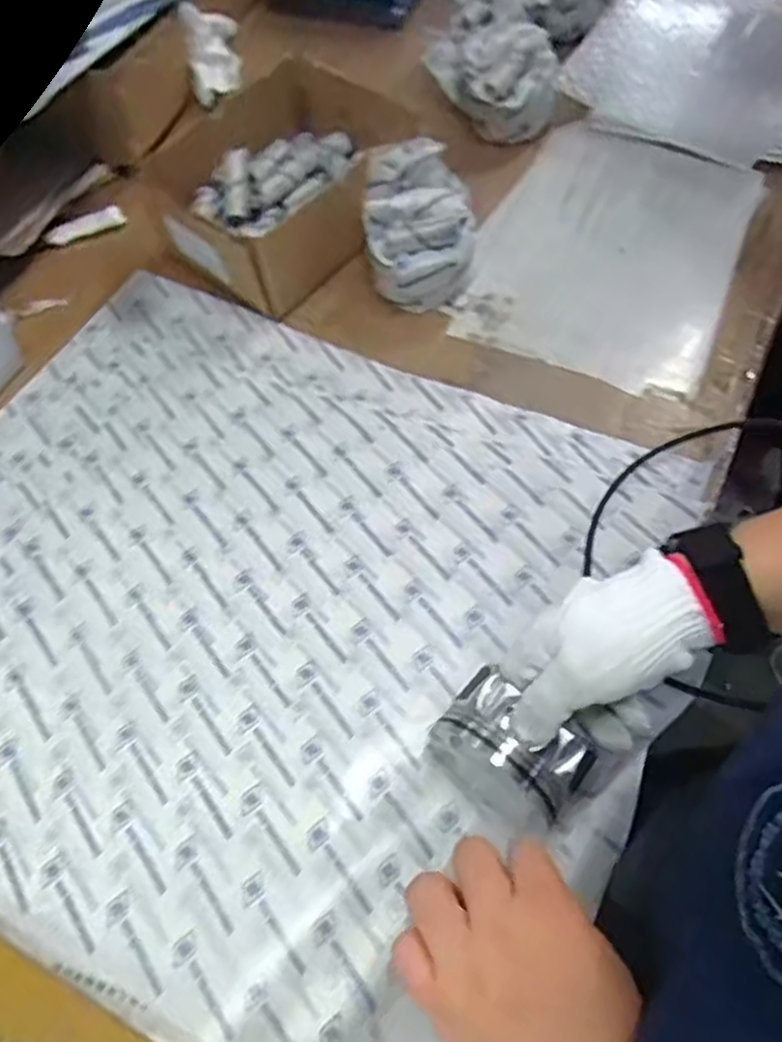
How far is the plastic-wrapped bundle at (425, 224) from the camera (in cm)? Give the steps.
Opposite edges: (398, 143), (438, 308)
Real size ≈ 14.7 cm
Size in pixels = sqrt((438 - 398)^2 + (308 - 143)^2) = 170 px
Focal length ≈ 740 px
Depth = focal length * real size / size in pixels = 740 * 14.7 / 170 = 64.0 cm
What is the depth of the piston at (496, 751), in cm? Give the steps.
Opposite edges: (445, 710), (571, 798)
Real size ≈ 8.7 cm
Size in pixels = sqrt((571 - 445)^2 + (798 - 710)^2) = 154 px
Depth = focal length * real size / size in pixels = 740 * 8.7 / 154 = 41.8 cm
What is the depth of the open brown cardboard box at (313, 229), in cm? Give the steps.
Opposite edges: (190, 266), (382, 95)
Real size ≈ 23.1 cm
Size in pixels = sqrt((382 - 190)^2 + (266 - 95)^2) = 257 px
Depth = focal length * real size / size in pixels = 740 * 23.1 / 257 = 66.5 cm
